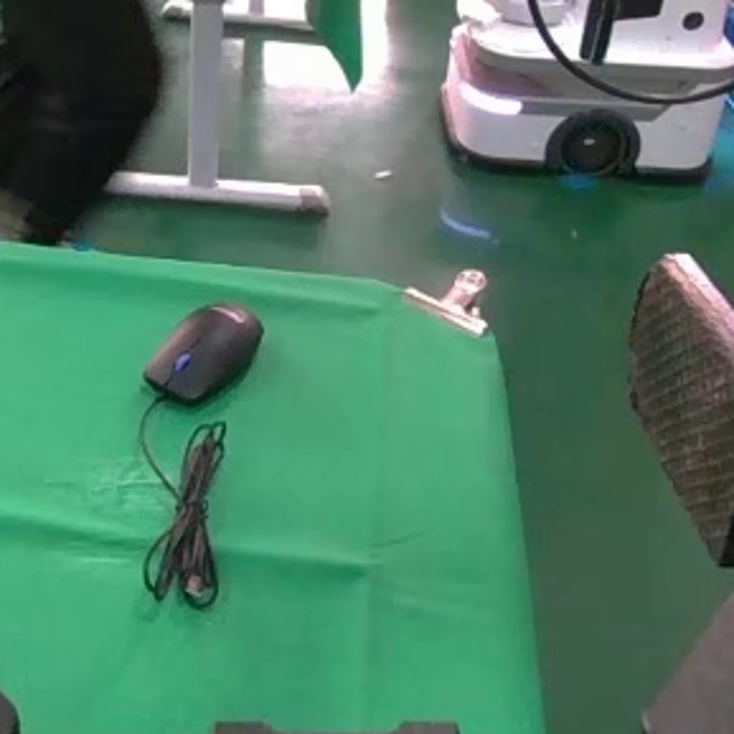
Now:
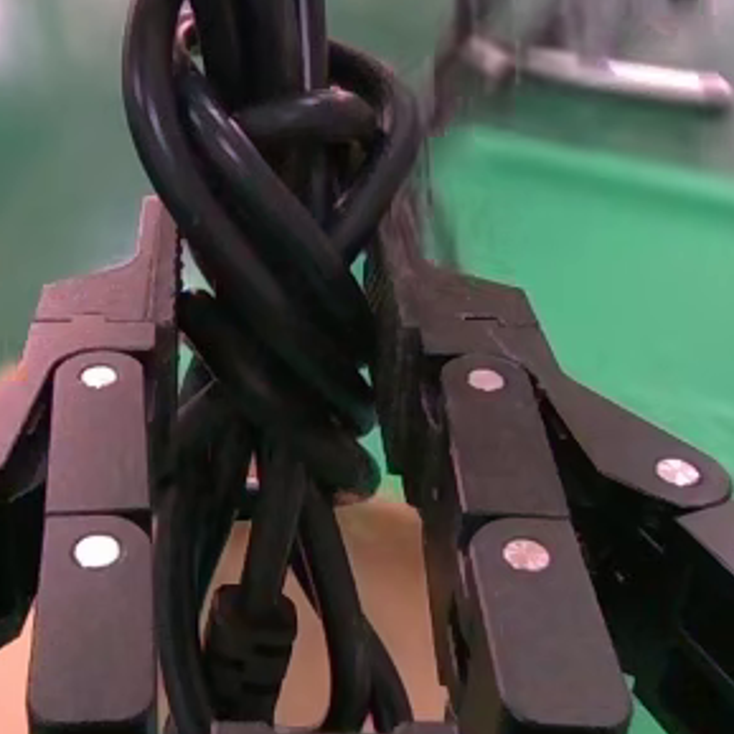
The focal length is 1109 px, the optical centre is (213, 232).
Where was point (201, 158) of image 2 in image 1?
moved
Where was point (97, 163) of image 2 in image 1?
out of view
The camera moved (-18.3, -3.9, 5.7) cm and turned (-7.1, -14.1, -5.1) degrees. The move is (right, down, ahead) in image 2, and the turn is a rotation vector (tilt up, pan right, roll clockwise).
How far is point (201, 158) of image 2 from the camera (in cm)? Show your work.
Match in image 1: it moved, so can't triangulate
Depth ~ 14.3 cm
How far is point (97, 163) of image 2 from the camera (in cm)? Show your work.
Match in image 1: out of view, so can't triangulate
Depth ~ 212.6 cm
